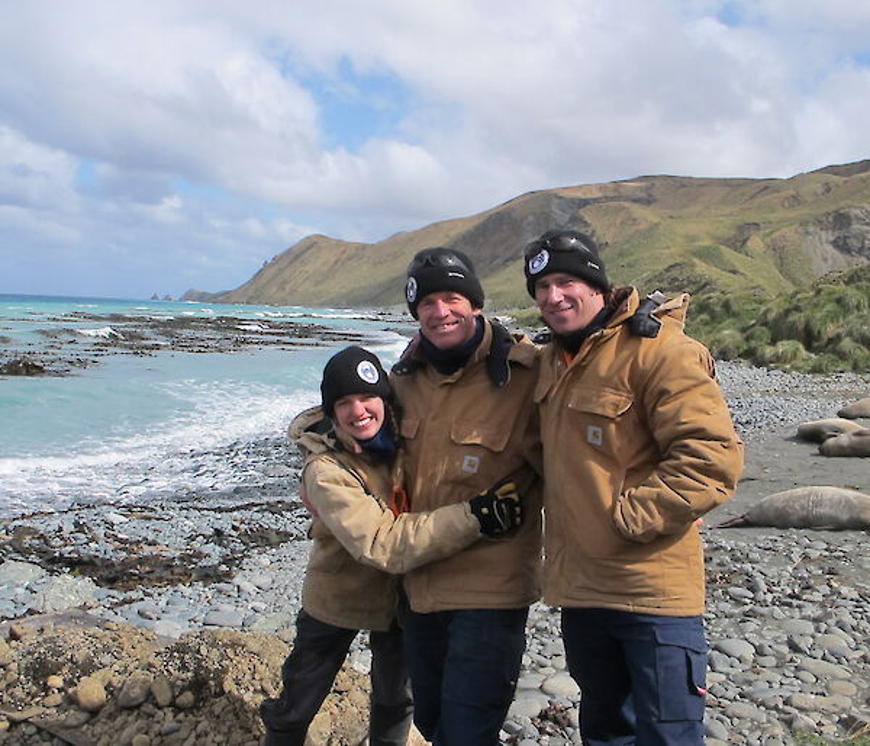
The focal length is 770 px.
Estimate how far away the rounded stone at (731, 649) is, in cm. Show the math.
Endpoints: (714, 642), (752, 660)
Actual size ≈ 27.3 cm
Apparent size = √((752 − 714)² + (660 − 642)²) = 42 px
Distance from the camera = focal length × actual size / apparent size = 770 × 27.3 / 42 = 500.5 cm
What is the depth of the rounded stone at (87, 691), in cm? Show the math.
Endpoints: (90, 676), (89, 711)
Actual size ≈ 17.7 cm
Apparent size = √((90 − 89)² + (711 − 676)²) = 35 px
Distance from the camera = focal length × actual size / apparent size = 770 × 17.7 / 35 = 389.4 cm
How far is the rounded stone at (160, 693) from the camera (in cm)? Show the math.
Endpoints: (161, 675), (161, 707)
Actual size ≈ 15.9 cm
Apparent size = 707 − 675 = 32 px
Distance from the camera = focal length × actual size / apparent size = 770 × 15.9 / 32 = 382.6 cm
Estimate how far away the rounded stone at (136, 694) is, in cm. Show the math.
Endpoints: (118, 692), (149, 692)
Actual size ≈ 15.7 cm
Apparent size = 149 − 118 = 31 px
Distance from the camera = focal length × actual size / apparent size = 770 × 15.7 / 31 = 390.0 cm
